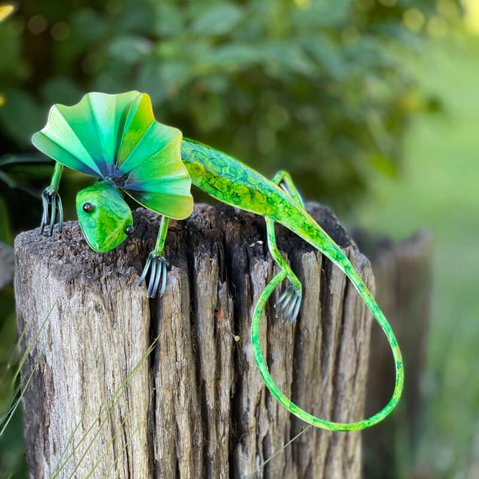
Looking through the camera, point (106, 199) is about 0.69 m away.
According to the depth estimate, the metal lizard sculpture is 0.69 m from the camera.
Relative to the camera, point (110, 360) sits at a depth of 0.70 m.
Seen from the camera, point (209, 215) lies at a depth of 0.79 m.
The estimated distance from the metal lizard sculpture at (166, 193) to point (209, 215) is 0.10 m.
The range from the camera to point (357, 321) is 0.79 m.
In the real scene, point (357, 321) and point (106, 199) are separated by 0.27 m, point to point.
